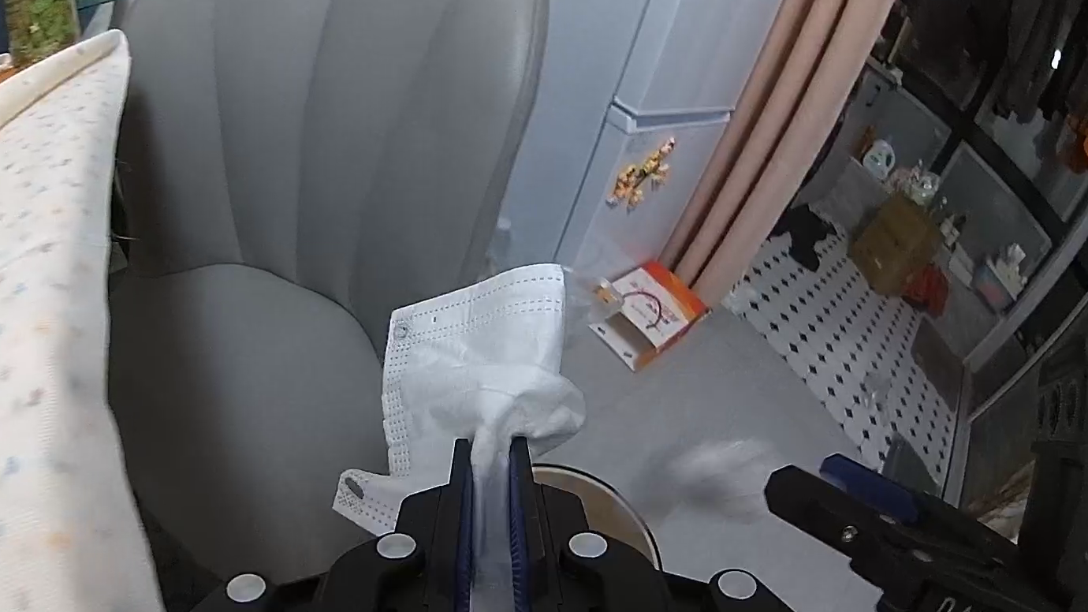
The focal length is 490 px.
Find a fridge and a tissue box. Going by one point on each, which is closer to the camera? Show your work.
Fridge: pixel (646, 65), depth ≈ 68.2 cm
Tissue box: pixel (654, 307), depth ≈ 115.8 cm
Comparison: 68.2 < 115.8
Answer: fridge
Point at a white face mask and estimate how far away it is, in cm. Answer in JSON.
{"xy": [471, 357], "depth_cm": 13.9}
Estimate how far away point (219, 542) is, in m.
0.351
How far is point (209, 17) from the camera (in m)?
0.372
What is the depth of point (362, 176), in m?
0.436
